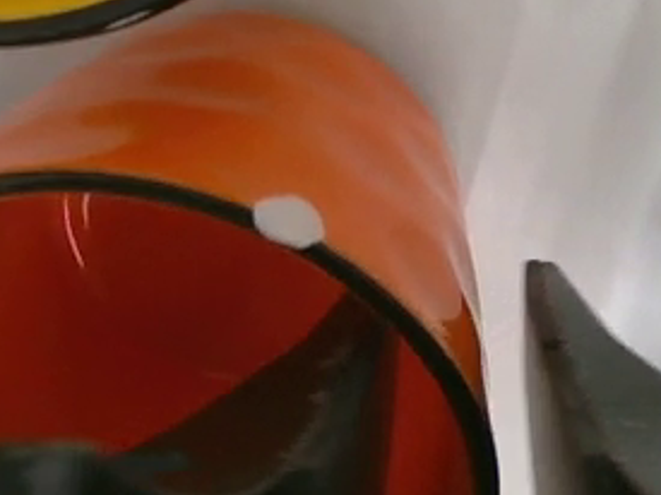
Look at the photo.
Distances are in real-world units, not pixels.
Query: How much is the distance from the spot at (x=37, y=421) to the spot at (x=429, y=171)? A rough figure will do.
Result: Roughly 76 millimeters.
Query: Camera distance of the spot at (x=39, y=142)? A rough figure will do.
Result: About 107 millimeters from the camera.
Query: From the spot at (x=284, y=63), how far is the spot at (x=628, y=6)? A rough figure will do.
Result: My estimate is 67 millimeters.
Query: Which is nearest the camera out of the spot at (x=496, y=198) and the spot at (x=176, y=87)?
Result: The spot at (x=176, y=87) sits closer.
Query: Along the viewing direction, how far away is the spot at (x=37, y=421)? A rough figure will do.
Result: I'd estimate 164 millimeters.
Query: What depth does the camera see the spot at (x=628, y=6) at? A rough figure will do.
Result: Approximately 165 millimeters.
